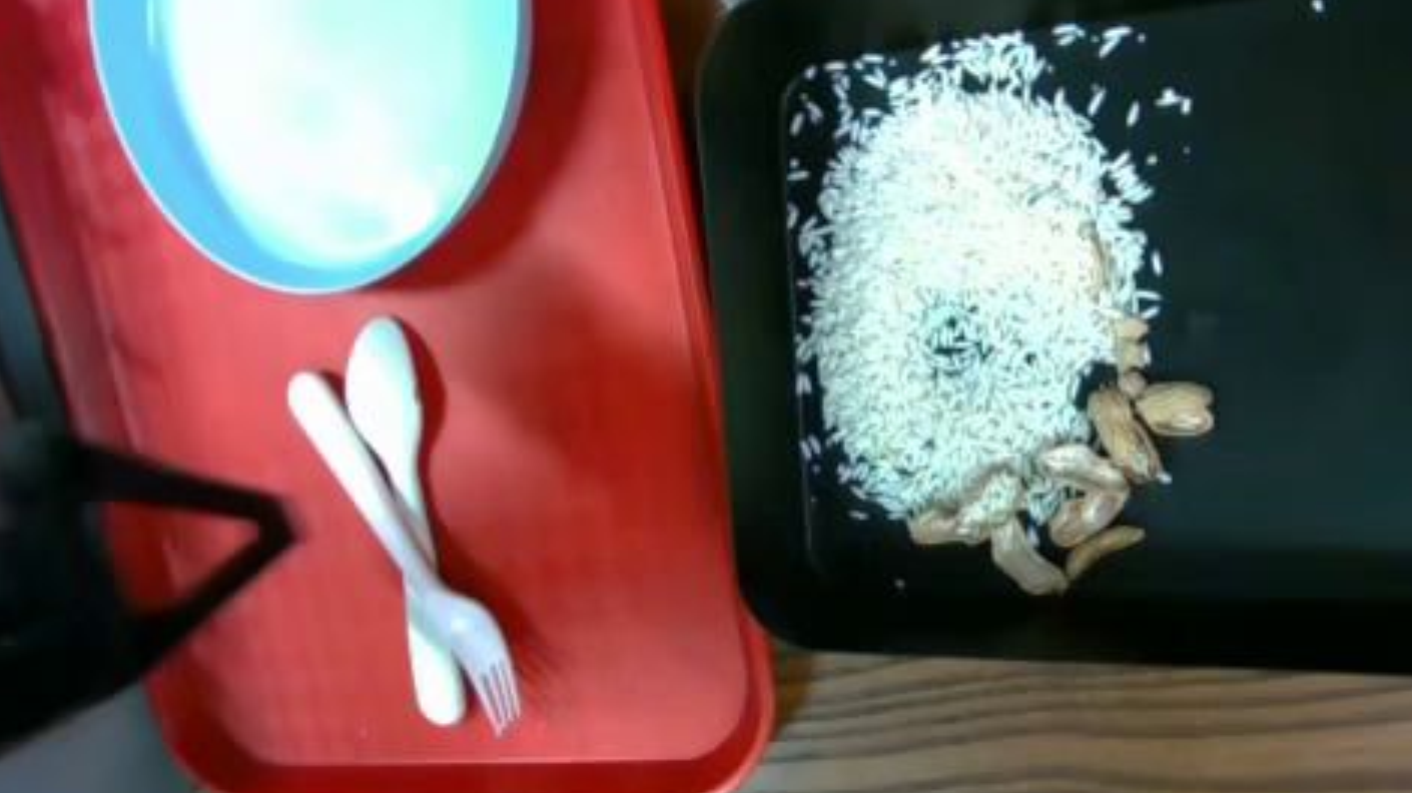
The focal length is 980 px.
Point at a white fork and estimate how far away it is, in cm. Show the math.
Pixel: (458, 617)
Edge pixels: (301, 373), (518, 712)
Size in pixels = √((518 − 301)² + (712 − 373)²) = 403 px
Physical size ≈ 15.5 cm
Depth = focal length × physical size ÷ size in pixels = 980 × 15.5 ÷ 403 = 37.7 cm
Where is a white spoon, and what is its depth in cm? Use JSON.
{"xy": [386, 394], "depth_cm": 36.2}
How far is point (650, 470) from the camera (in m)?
0.34
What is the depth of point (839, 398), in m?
0.31
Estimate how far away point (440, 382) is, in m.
0.36
